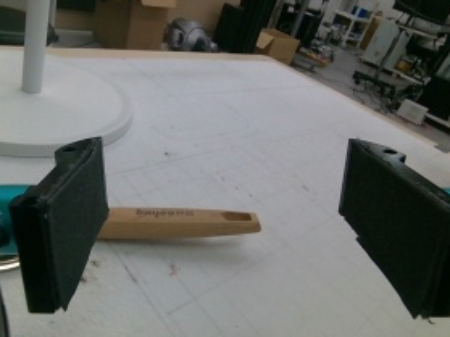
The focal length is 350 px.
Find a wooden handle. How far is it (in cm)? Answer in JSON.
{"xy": [134, 223], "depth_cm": 22.0}
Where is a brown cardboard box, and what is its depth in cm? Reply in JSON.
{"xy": [136, 0], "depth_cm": 218.6}
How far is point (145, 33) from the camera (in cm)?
237.5
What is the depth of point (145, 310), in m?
0.192
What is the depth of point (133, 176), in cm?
29.3
